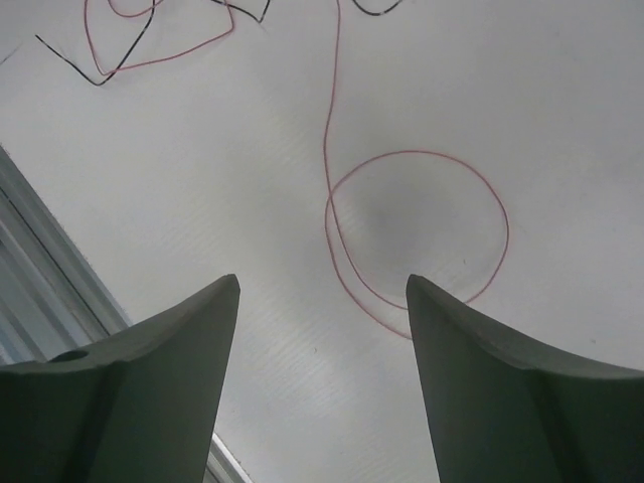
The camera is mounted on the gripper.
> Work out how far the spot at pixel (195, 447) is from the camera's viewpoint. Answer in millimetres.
105 millimetres.
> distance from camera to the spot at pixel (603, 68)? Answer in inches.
9.7 inches.
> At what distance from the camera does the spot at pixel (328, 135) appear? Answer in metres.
0.272 metres.
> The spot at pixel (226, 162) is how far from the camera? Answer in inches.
11.2 inches.
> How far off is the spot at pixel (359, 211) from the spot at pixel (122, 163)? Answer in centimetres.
18.3 centimetres.
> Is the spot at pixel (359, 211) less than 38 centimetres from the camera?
Yes.
